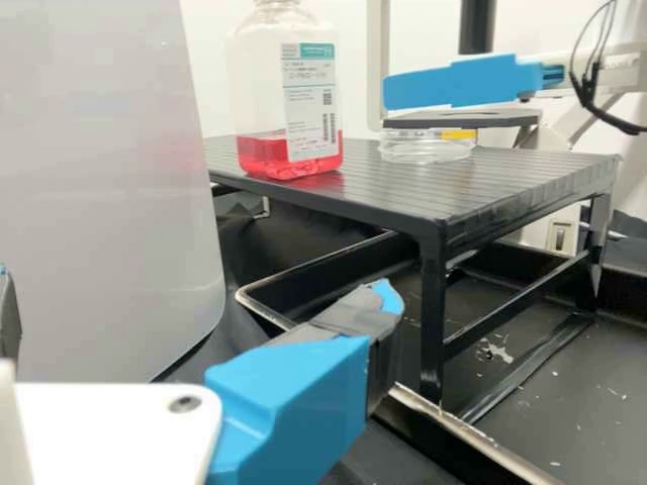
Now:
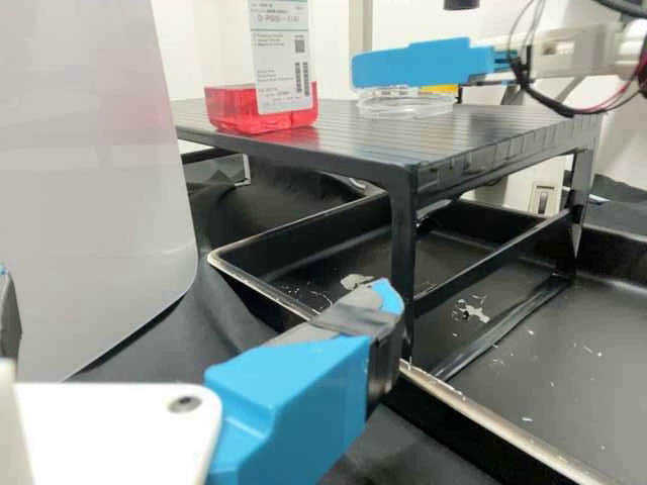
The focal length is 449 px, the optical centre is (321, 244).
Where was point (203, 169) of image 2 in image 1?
[224, 201]
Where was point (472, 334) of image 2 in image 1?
[497, 375]
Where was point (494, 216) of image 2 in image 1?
[516, 255]
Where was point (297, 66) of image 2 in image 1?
[325, 117]
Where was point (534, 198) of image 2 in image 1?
[551, 234]
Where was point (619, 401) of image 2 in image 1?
[645, 445]
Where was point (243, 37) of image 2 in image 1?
[276, 93]
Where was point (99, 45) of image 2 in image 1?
[145, 102]
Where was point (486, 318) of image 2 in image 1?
[510, 358]
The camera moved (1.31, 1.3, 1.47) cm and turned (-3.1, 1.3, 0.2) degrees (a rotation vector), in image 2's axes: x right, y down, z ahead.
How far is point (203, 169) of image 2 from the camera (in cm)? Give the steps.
Match in image 1: (224, 201)
Lens distortion: small
Corrected for the turn = (224, 201) rotated by (3.1, -1.3, -0.2) degrees = (212, 176)
Shift in x = 212 − 203 = 9 px, too small to triangulate
Depth ≈ 84.8 cm
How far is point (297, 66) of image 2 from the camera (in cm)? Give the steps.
Match in image 1: (325, 117)
Lens distortion: small
Corrected for the turn = (325, 117) rotated by (3.1, -1.3, -0.2) degrees = (314, 90)
Shift in y = 90 − 66 = 24 px
Pixels from centre = 90 − 244 = -154 px
Depth = (focal length × move down − pixels from centre × move ahead) / shift = (449 × 1.3 − (-154) × 1.47) / 24 = (583.7 − (-226.38)) / 24 = 810.08 / 24 = 33.8 cm
